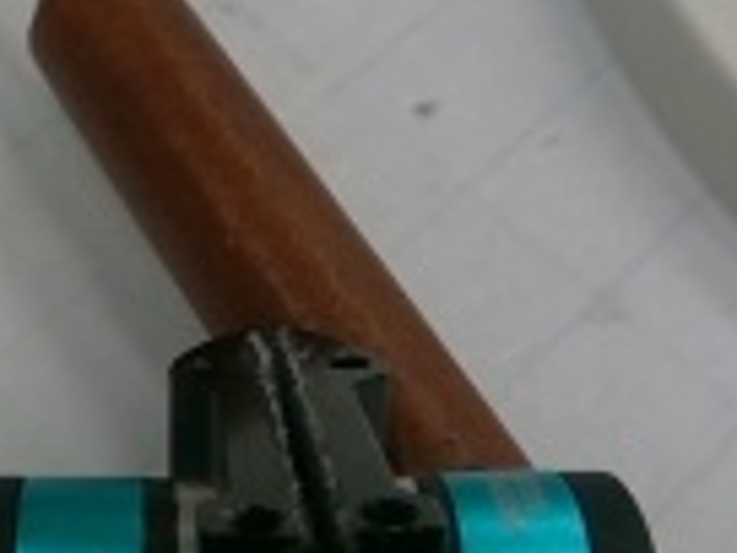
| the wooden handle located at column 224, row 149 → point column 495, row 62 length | 1.7 in. |
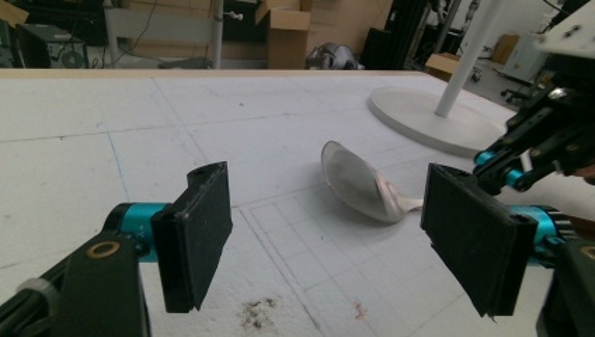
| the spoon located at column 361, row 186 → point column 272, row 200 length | 2.6 in. |
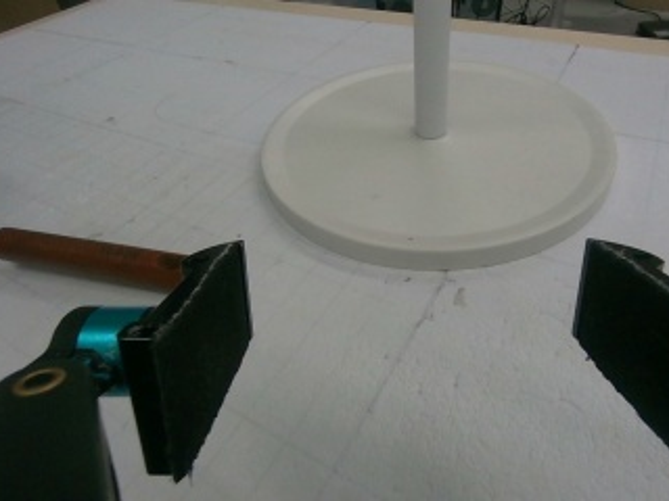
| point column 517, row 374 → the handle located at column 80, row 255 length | 8.0 in. |
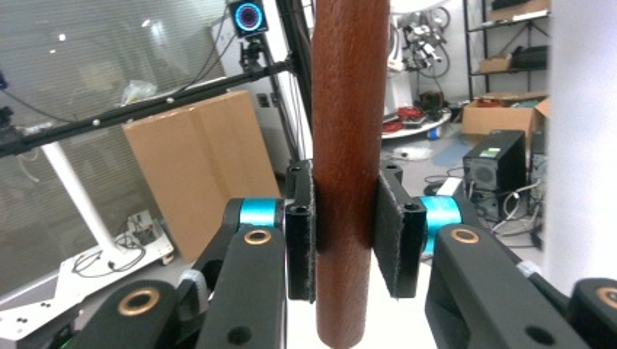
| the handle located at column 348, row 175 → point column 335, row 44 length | 1.4 in. |
